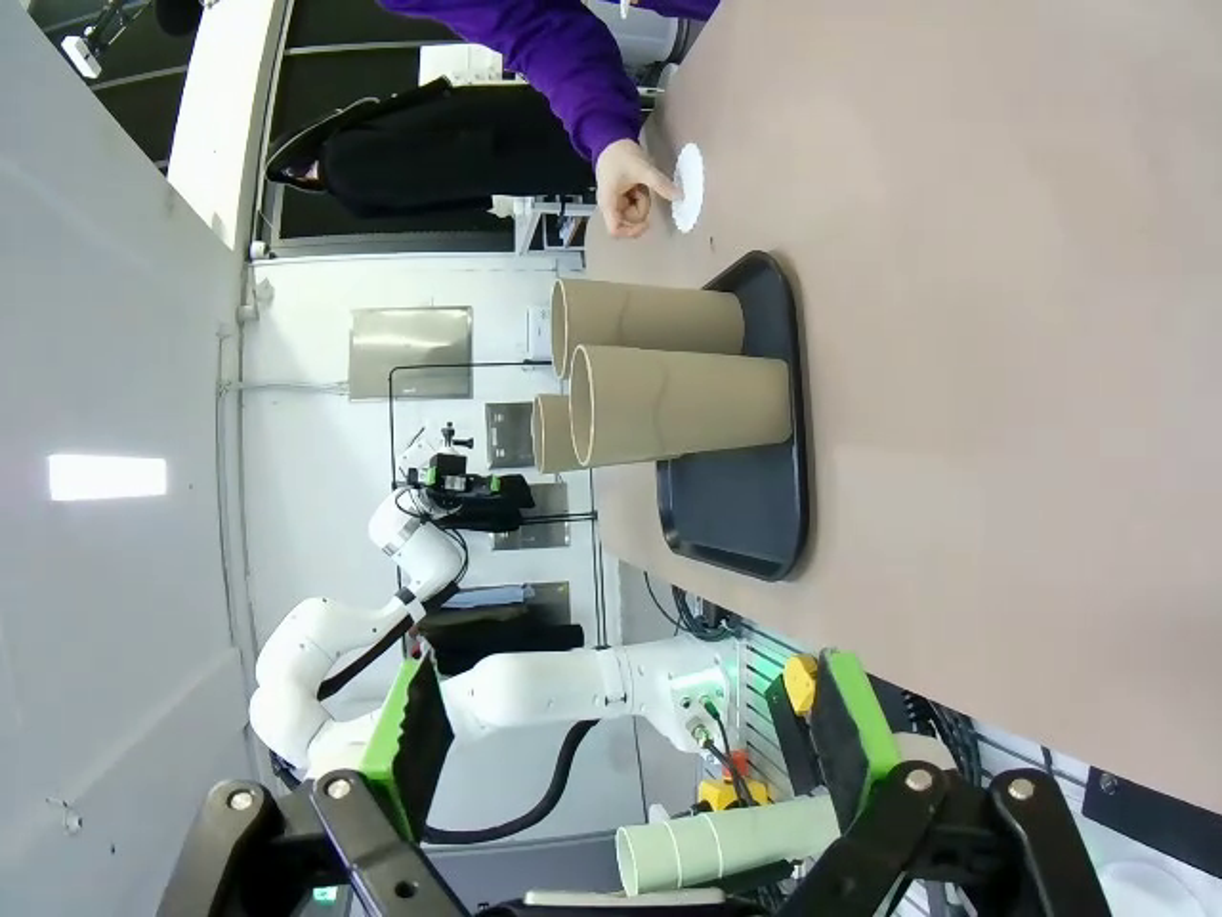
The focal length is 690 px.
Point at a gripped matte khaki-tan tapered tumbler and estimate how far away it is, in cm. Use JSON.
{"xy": [642, 405], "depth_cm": 45.7}
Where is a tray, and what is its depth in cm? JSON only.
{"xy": [736, 507], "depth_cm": 61.9}
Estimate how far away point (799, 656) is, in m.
0.779
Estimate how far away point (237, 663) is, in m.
3.704
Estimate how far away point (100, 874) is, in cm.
165.2
